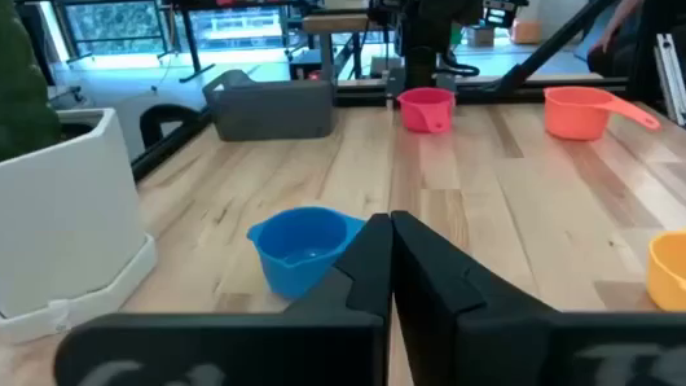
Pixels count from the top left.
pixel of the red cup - x=423, y=109
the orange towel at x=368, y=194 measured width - not visible
